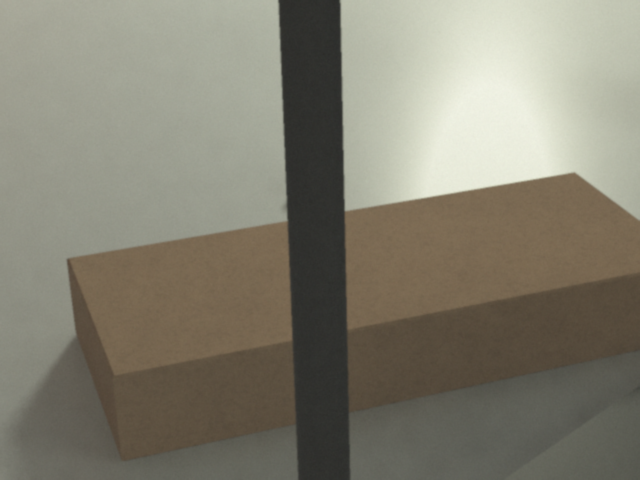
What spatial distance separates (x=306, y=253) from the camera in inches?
11.51

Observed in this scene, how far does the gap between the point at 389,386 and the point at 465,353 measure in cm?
2.8

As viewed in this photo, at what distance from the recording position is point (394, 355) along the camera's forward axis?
0.44 meters

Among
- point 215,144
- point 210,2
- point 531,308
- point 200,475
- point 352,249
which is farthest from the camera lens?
point 210,2

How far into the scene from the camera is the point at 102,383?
43.7 cm

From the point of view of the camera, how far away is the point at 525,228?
1.620 ft

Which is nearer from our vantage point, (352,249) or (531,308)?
(531,308)

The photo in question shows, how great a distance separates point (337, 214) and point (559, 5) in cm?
61.3

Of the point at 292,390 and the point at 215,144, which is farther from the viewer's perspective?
the point at 215,144

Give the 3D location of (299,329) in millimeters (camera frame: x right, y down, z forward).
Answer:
(-5, 20, 302)

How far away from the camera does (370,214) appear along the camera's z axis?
50.8 cm

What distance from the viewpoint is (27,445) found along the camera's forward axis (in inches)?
17.00

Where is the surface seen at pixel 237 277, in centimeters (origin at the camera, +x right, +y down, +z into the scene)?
(-2.9, 1.3, 46.5)

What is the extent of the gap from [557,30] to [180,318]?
0.45 m

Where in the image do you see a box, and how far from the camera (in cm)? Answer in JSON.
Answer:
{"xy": [410, 309], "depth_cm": 44.1}

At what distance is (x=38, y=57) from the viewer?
0.80 m

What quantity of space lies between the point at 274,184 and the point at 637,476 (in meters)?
0.27

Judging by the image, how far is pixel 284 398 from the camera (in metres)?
0.43
